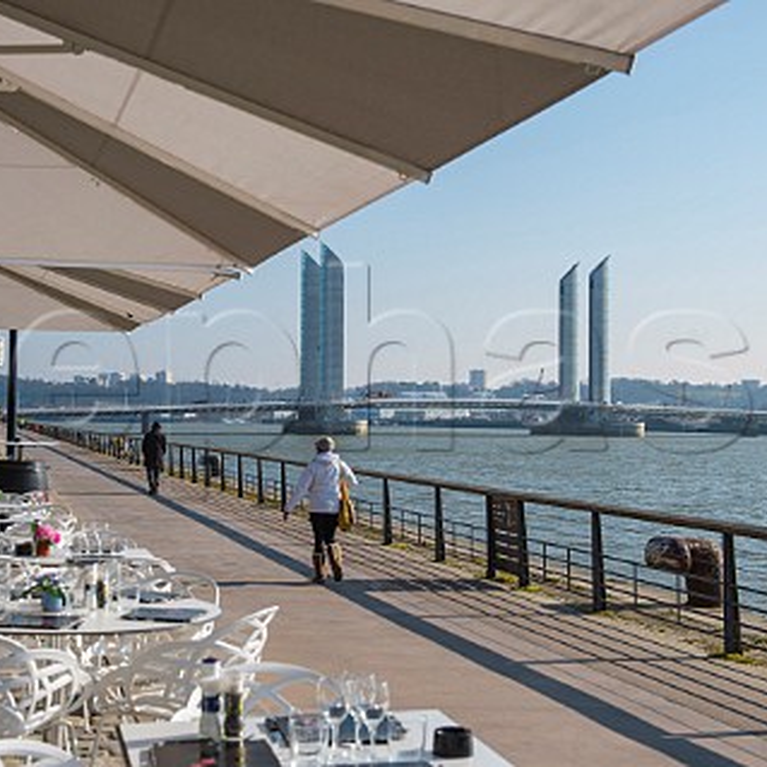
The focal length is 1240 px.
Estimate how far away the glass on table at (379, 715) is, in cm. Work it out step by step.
Endpoints: (376, 675), (377, 746)
Real span ≈ 20.3 cm
Span in pixels = sqrt((377 - 376)^2 + (746 - 675)^2) = 71 px
Depth = focal length * real span / span in pixels = 1240 * 20.3 / 71 = 354.5 cm
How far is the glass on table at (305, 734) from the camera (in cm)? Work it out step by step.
Endpoints: (311, 711), (311, 763)
Real span ≈ 13.9 cm
Span in pixels = 763 - 711 = 52 px
Depth = focal length * real span / span in pixels = 1240 * 13.9 / 52 = 331.5 cm
